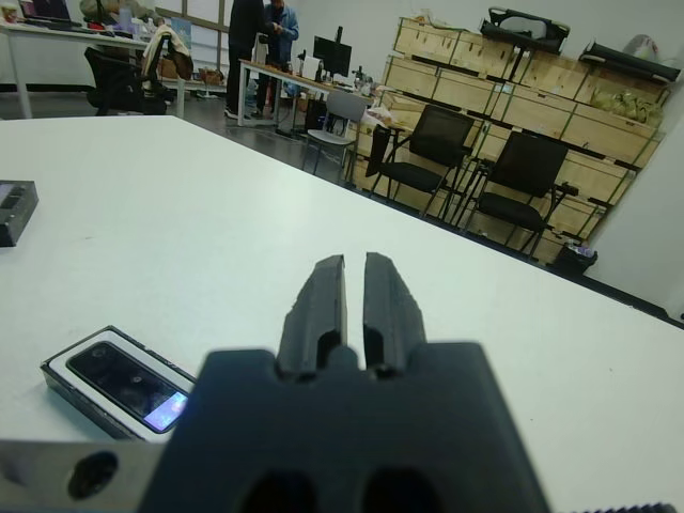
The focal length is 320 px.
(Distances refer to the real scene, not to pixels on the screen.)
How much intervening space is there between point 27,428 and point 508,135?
2.769 m

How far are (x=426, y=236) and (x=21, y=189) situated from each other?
561mm

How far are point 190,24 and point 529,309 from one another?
5.017 meters

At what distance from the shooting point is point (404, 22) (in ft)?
8.092

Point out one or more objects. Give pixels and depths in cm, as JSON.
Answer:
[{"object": "person", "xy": [281, 32], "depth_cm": 322.4}]

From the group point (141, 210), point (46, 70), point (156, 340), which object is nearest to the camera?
point (156, 340)

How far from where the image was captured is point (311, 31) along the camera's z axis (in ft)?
11.056

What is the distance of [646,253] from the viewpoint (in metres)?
2.129

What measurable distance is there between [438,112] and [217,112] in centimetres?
282.2

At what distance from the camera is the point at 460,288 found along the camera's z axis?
1.497 ft

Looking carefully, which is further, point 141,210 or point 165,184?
point 165,184

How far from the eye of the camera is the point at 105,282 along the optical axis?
300 mm

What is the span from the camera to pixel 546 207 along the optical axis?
7.556ft

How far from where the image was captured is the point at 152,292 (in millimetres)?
305

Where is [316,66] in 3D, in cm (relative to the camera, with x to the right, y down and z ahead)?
(-34.5, -198.3, 302.6)

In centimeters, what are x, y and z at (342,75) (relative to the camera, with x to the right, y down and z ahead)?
(-10.6, -201.6, 321.0)

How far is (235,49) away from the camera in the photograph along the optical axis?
11.014 feet

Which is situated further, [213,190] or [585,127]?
[585,127]
